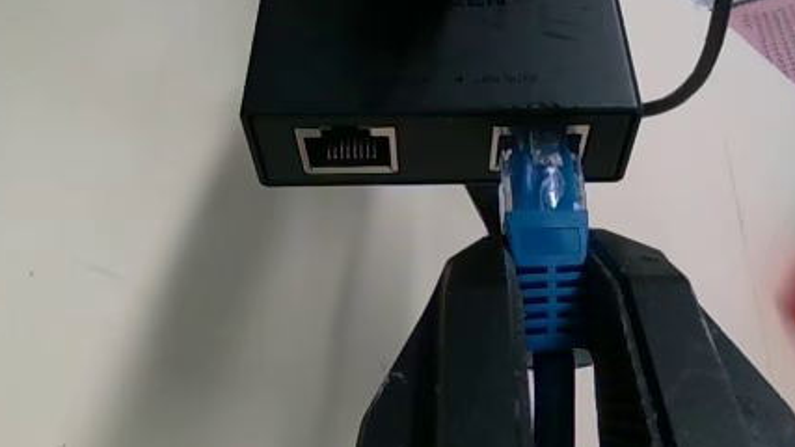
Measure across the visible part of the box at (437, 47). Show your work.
Physical span ≈ 5.9 cm
Endpoints: (252, 47), (628, 47)
Apparent span = 628 − 252 = 376 px
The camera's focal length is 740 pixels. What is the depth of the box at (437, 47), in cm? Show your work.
Distance = focal length × physical span ÷ apparent span = 740 × 5.9 ÷ 376 = 11.6 cm
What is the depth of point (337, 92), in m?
0.109
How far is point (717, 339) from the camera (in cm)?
7.5
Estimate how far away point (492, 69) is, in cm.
11.3
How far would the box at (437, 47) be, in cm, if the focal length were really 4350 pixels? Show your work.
Distance = focal length × physical span ÷ apparent span = 4350 × 5.9 ÷ 376 = 68.3 cm
